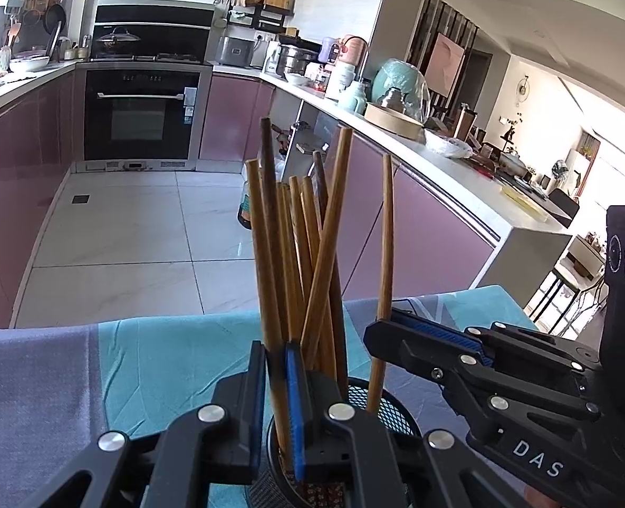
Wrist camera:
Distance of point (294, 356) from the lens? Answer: approx. 0.11 m
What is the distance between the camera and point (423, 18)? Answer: approx. 2.63 m
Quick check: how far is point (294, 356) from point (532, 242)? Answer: approx. 0.91 m
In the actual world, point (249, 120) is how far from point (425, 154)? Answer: approx. 1.56 m
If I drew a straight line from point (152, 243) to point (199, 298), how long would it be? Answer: approx. 0.43 m
